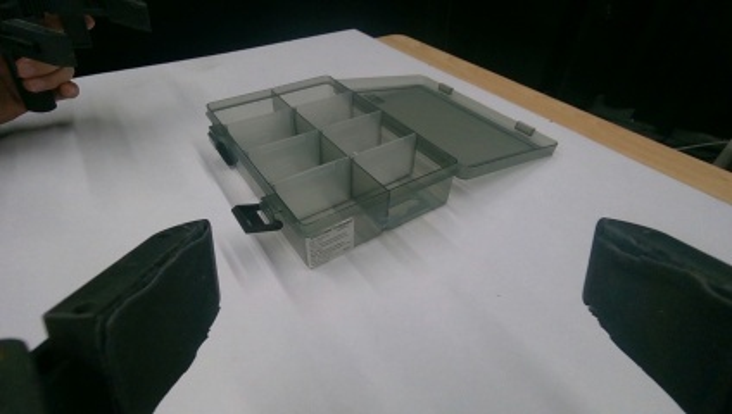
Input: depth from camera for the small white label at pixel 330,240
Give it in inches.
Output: Close to 9.4 in.
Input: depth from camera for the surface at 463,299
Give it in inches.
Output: Close to 9.2 in.
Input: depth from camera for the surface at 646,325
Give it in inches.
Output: Close to 2.8 in.
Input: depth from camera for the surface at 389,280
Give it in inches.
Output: Close to 9.6 in.
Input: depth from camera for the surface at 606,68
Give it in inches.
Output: Close to 60.9 in.
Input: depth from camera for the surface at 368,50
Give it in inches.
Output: Close to 22.2 in.
